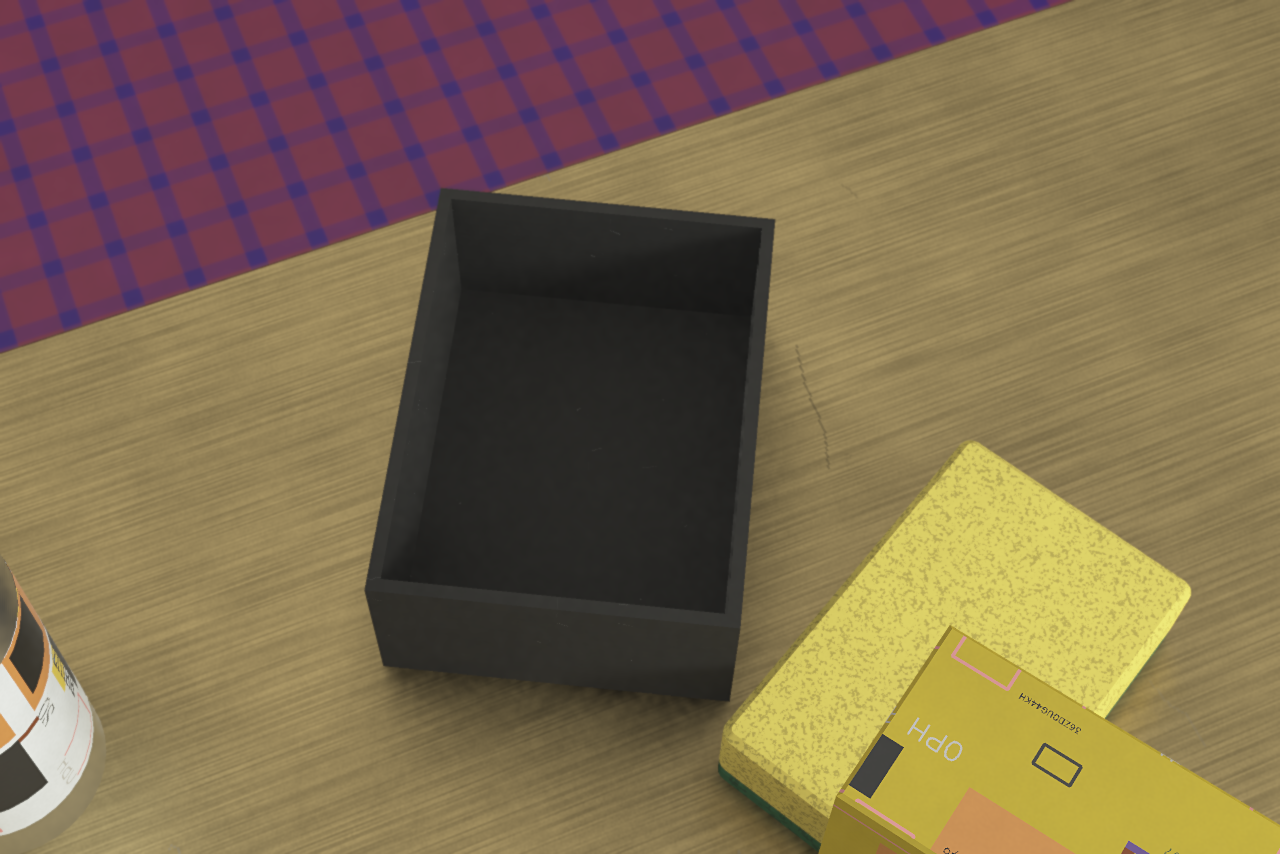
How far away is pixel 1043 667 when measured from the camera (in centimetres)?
49.0

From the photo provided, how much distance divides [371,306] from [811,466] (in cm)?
13.5

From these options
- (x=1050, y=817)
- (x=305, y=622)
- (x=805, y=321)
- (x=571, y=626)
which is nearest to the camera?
(x=1050, y=817)

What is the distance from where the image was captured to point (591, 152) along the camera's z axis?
69.41 inches

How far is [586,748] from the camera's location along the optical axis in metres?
0.508

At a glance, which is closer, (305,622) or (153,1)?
(305,622)

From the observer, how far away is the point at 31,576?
1.738 feet

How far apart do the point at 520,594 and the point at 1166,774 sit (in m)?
0.184

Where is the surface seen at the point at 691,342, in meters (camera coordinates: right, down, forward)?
(0.015, -0.024, 0.566)

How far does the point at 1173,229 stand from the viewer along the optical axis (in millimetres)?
592

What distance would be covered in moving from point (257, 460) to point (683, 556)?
12.1 cm

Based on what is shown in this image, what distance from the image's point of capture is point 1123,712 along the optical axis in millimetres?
516

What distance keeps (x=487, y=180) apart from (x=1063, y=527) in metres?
1.284

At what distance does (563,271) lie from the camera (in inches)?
22.05

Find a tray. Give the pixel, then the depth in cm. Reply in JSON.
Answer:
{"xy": [575, 446], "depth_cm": 54.8}

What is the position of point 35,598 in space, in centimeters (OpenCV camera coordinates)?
(-16.0, 4.6, 52.7)

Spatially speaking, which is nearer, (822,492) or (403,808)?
(403,808)

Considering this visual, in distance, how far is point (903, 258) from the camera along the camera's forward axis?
58.5cm
